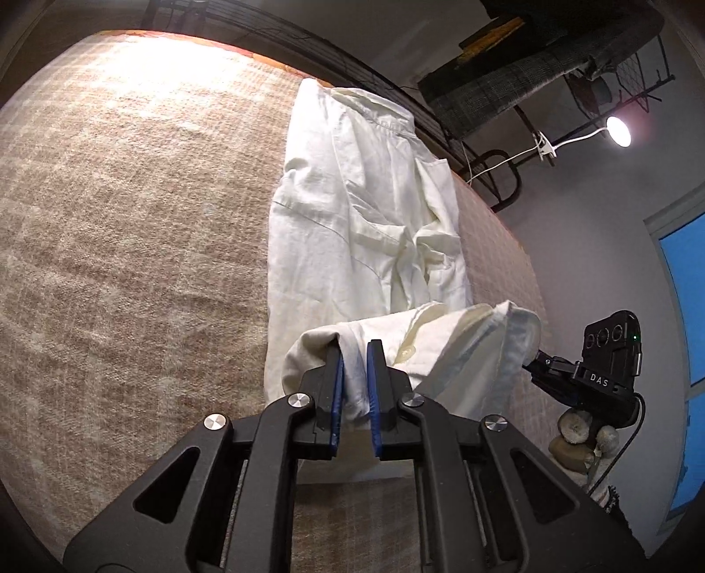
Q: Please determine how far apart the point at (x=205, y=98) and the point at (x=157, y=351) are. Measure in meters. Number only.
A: 0.237
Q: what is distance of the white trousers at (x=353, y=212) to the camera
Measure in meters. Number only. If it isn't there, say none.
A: 0.222
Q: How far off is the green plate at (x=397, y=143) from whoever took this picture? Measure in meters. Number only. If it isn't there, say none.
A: none
